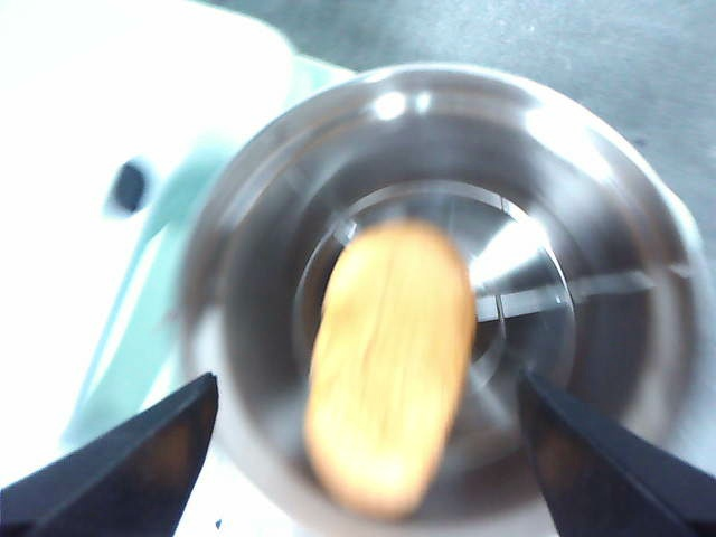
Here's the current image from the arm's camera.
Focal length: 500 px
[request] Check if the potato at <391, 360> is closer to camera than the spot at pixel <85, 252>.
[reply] yes
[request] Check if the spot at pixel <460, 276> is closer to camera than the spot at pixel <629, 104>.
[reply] yes
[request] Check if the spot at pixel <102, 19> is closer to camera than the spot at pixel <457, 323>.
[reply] no
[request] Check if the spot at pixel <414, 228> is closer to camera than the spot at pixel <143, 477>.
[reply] no
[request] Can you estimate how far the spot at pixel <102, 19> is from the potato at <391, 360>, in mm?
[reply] 213
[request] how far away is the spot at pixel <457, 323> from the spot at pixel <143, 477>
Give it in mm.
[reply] 100
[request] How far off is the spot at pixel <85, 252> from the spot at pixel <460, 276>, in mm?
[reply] 141
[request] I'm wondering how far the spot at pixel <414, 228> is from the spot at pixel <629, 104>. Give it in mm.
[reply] 185
